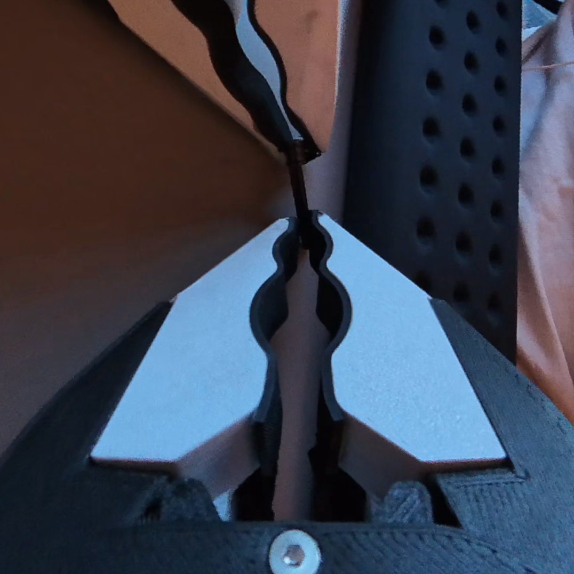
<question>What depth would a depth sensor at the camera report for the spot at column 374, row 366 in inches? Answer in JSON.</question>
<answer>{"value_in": 3.1}</answer>
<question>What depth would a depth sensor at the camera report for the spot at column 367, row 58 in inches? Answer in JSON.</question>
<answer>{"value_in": 6.7}</answer>
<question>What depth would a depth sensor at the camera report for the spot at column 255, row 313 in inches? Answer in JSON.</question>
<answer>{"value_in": 3.7}</answer>
